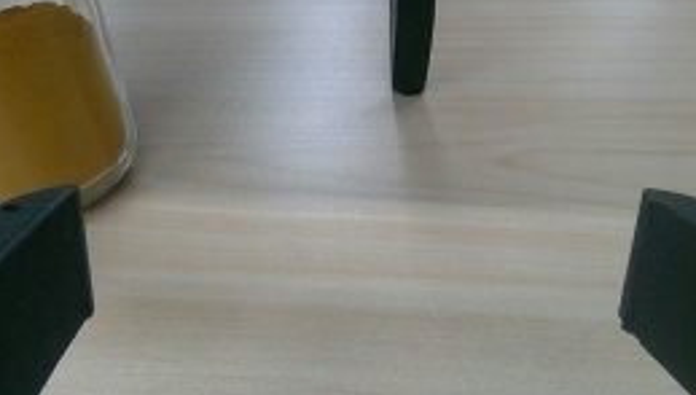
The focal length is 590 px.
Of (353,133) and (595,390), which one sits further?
(353,133)

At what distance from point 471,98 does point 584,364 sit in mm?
114

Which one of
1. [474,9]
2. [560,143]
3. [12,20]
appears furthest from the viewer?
[474,9]

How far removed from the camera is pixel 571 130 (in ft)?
0.691

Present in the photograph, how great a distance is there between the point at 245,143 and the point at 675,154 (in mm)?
144

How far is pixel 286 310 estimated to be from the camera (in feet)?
0.501

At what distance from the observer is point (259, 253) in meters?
0.167

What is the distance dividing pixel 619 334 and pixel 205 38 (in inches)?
8.12

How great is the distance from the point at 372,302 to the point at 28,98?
106 millimetres

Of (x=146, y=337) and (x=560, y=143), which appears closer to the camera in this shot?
(x=146, y=337)

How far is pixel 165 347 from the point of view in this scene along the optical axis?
0.144m

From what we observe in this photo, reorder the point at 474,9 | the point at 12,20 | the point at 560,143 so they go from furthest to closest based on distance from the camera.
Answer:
the point at 474,9 → the point at 560,143 → the point at 12,20

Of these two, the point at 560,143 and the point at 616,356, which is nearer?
the point at 616,356

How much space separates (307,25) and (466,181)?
12.6cm

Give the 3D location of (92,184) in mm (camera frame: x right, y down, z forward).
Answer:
(-79, -4, 174)

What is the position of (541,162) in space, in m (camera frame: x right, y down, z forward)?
(0.063, -0.012, 0.197)

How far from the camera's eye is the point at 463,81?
0.773 ft

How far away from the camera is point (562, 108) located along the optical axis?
22.1 centimetres

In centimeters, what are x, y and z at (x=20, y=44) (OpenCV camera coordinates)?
(-8.3, -3.9, 14.0)

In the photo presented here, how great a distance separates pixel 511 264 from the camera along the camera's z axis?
0.541 feet

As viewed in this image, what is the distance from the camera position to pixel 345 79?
23.7cm

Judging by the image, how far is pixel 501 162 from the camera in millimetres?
197

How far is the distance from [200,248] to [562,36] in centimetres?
18.8
